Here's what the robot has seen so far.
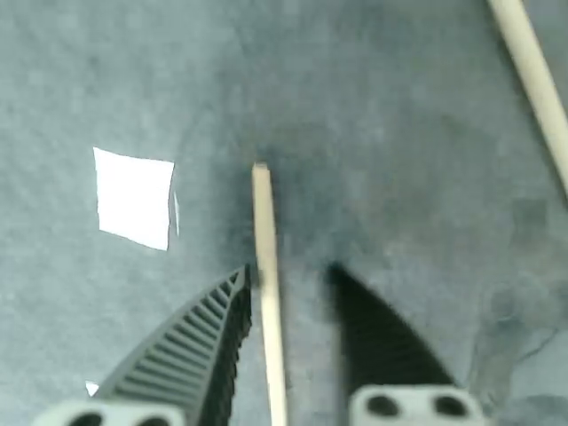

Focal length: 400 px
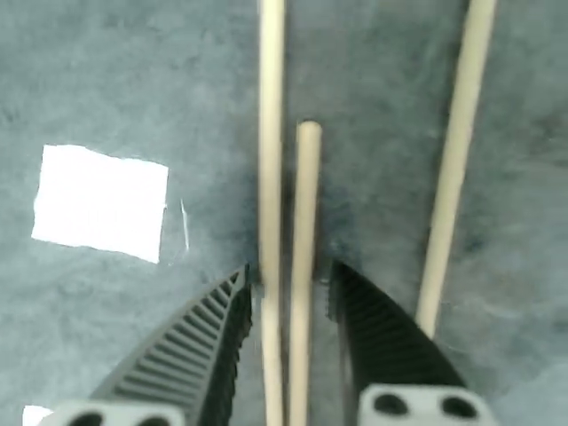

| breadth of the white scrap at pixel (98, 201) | 3.3 cm |
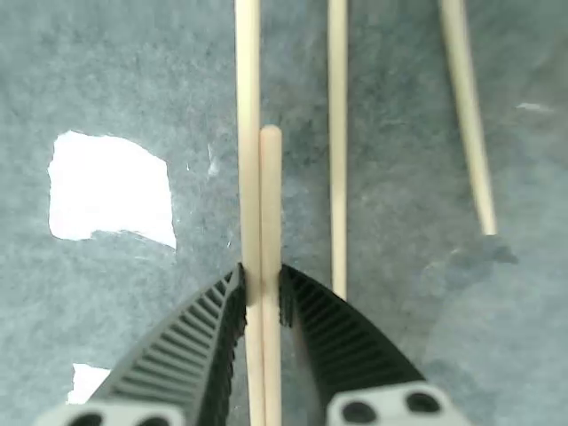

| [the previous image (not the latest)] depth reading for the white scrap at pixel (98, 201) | 10.9 cm |
